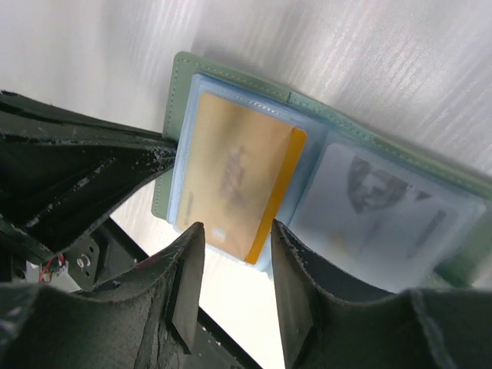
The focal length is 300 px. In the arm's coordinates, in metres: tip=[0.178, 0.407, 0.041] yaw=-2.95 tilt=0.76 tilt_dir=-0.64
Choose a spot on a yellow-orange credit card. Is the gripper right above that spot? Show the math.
Yellow-orange credit card: pixel (231, 177)
Going straight down, the gripper lands at: (253, 217)
Error right in the image ≈ -0.012 m
Error up in the image ≈ 0.022 m
Image right, in the arm's axes = (cos(yaw), sin(yaw)) = (cos(-2.95), sin(-2.95)) = (-0.982, -0.190)
Image up, in the arm's axes = (-sin(yaw), cos(yaw)) = (0.190, -0.982)
Move = error right × image right + error up × image up = -0.012 × (-0.982, -0.190) + 0.022 × (0.190, -0.982) = (0.016, -0.019) m
Target = tip + move = (0.178, 0.407) + (0.016, -0.019) = (0.194, 0.388) m
Length of the move = √(0.016² + (-0.019)²) = 0.025 m
Lined up (within 0.02 m)? 0.025 ≥ 0.02, so no
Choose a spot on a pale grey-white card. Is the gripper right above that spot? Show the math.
Pale grey-white card: pixel (385, 208)
Going straight down, the gripper lands at: (253, 217)
Error right in the image ≈ 0.062 m
Error up in the image ≈ 0.020 m
Image right, in the arm's axes = (cos(yaw), sin(yaw)) = (cos(-2.95), sin(-2.95)) = (-0.982, -0.190)
Image up, in the arm's axes = (-sin(yaw), cos(yaw)) = (0.190, -0.982)
Move = error right × image right + error up × image up = 0.062 × (-0.982, -0.190) + 0.020 × (0.190, -0.982) = (-0.057, -0.031) m
Target = tip + move = (0.178, 0.407) + (-0.057, -0.031) = (0.121, 0.376) m
Length of the move = √((-0.057)² + (-0.031)²) = 0.065 m
Lined up (within 0.02 m)? 0.065 ≥ 0.02, so no
